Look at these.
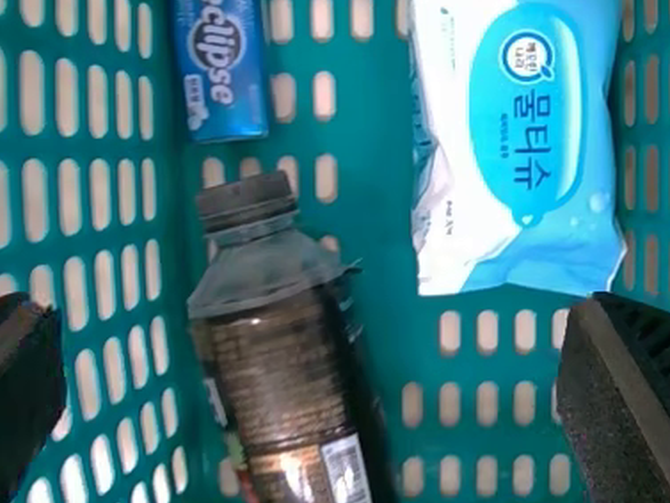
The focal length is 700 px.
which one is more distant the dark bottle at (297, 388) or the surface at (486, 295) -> Of the dark bottle at (297, 388) and the surface at (486, 295), the more remote from the camera is the surface at (486, 295).
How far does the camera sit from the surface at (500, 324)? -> The camera is separated from the surface at (500, 324) by 0.328 meters.
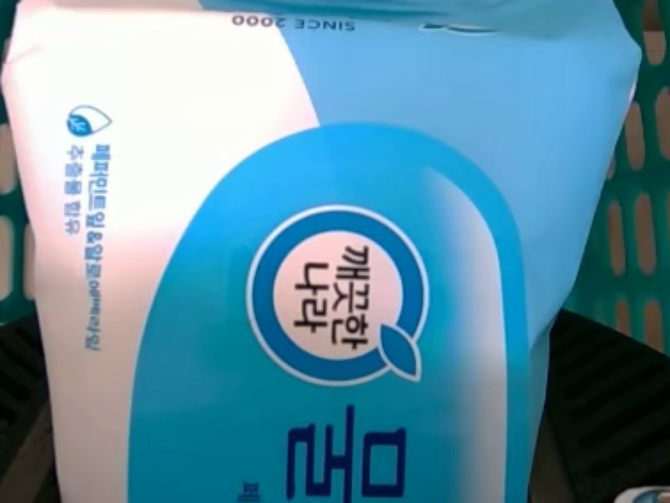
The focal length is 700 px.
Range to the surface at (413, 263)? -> From where the picture was taken, the surface at (413, 263) is about 0.081 meters away.
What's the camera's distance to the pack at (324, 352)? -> In camera coordinates, the pack at (324, 352) has a depth of 0.081 meters.
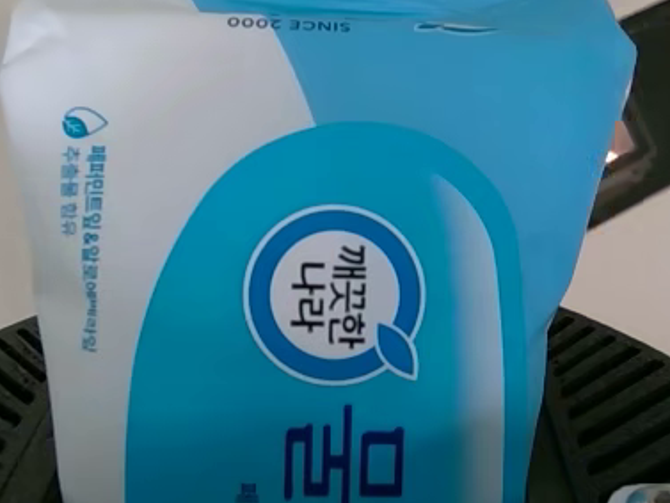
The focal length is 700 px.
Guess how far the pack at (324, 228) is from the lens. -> The depth of the pack at (324, 228) is 0.080 meters.
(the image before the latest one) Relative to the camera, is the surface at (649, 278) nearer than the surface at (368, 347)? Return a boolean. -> false
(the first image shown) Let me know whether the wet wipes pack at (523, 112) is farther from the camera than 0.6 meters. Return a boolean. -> false
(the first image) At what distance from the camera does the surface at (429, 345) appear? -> The photo places the surface at (429, 345) at a depth of 0.332 meters.
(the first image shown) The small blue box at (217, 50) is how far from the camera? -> Looking through the camera, the small blue box at (217, 50) is about 0.300 meters away.
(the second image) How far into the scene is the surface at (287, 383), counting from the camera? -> The estimated depth of the surface at (287, 383) from the camera is 0.081 meters.
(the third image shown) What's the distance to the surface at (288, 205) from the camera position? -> The range from the camera to the surface at (288, 205) is 0.080 meters.
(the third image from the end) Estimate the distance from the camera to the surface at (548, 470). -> The surface at (548, 470) is at a depth of 0.336 meters.
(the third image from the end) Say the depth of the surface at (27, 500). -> The camera is separated from the surface at (27, 500) by 0.221 meters.
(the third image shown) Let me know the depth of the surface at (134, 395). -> The surface at (134, 395) sits 0.081 meters from the camera.
